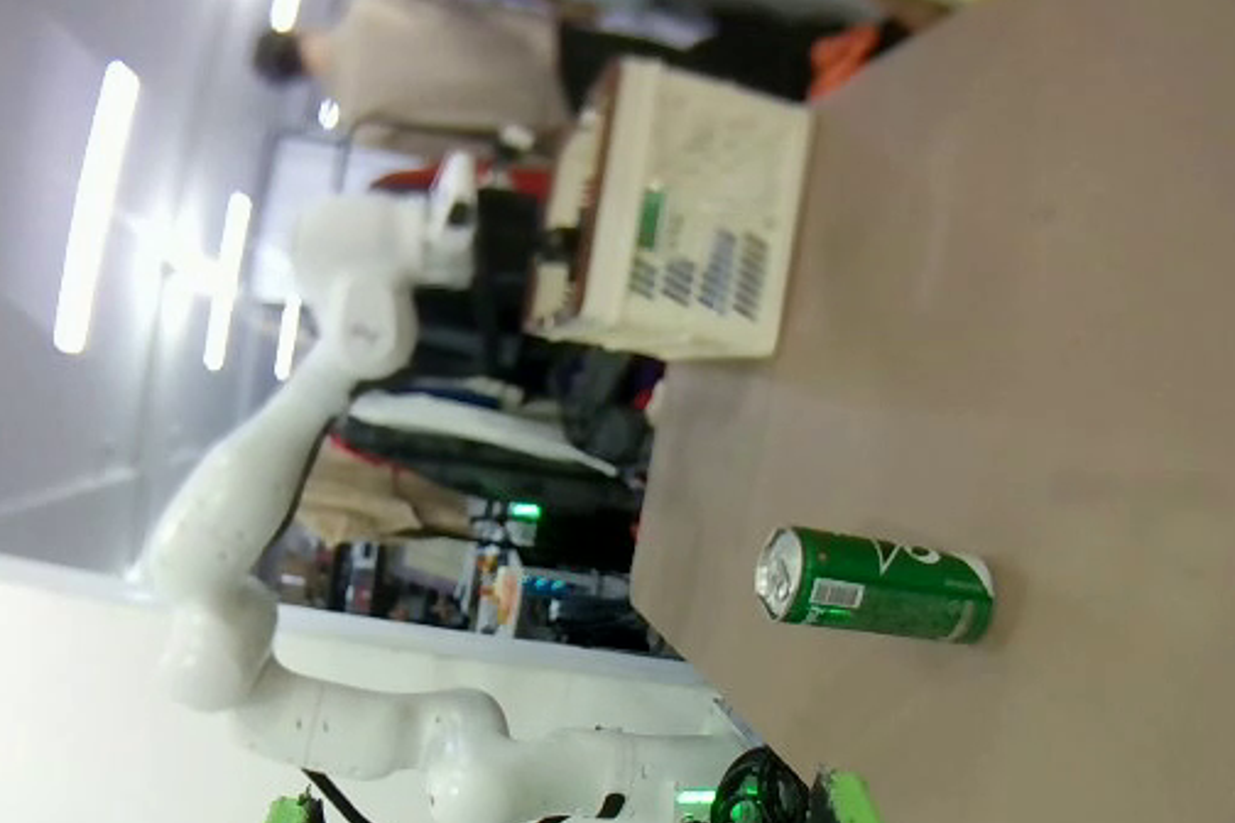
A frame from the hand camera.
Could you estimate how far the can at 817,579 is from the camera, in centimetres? 43.1 cm.
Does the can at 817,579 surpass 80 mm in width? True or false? False.
